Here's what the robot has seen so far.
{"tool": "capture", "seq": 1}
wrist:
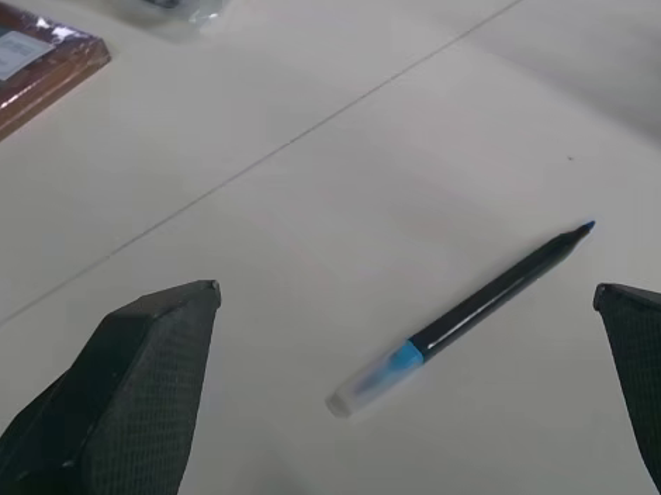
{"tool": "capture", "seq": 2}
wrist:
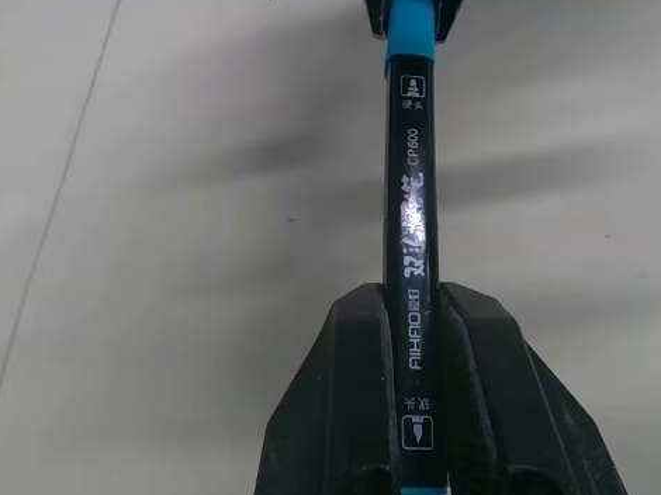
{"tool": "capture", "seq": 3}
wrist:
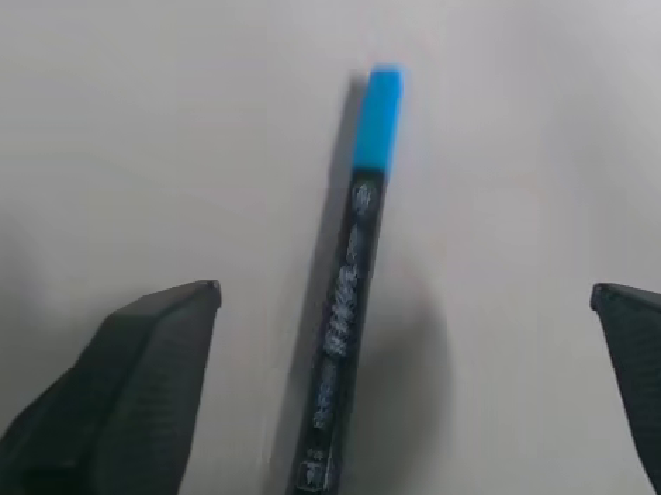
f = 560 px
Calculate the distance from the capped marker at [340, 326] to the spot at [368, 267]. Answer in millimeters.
approx. 16 millimetres
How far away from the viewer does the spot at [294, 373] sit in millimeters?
approx. 121 millimetres
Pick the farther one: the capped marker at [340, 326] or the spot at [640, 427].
the capped marker at [340, 326]
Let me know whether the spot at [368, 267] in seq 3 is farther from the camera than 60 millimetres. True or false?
true
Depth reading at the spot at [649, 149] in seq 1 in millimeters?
approx. 262 millimetres
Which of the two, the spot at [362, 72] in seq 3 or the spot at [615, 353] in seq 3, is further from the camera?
the spot at [362, 72] in seq 3
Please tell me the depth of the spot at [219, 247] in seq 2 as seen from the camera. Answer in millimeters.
approx. 190 millimetres
